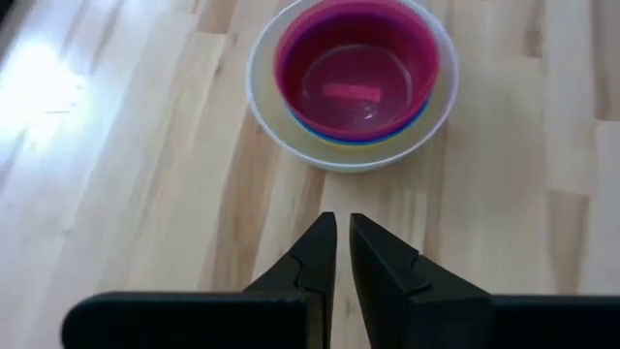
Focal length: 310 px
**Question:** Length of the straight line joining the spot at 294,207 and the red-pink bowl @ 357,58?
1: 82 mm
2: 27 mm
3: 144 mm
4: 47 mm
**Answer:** 3

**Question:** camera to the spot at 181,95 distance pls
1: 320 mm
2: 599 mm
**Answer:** 1

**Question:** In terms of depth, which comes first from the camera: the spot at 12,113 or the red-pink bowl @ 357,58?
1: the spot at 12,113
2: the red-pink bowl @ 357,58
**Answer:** 2

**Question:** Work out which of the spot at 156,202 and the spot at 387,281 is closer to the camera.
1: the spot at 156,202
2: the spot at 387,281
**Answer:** 2

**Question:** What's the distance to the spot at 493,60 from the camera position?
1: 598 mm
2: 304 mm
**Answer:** 2

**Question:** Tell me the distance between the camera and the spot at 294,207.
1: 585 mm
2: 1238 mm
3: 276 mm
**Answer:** 3

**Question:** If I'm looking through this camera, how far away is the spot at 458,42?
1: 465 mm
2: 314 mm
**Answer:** 2

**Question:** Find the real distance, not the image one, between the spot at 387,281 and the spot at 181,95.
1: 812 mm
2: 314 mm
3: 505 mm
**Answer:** 2

